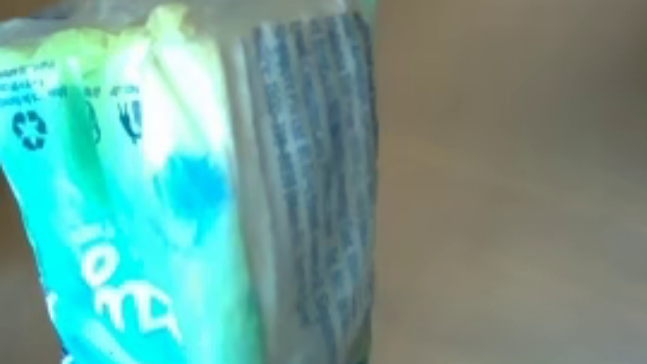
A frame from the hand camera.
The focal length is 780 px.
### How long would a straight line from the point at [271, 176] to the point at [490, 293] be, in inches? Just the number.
10.1

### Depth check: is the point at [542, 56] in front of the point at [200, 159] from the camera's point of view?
nope

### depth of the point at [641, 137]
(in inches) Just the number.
10.8

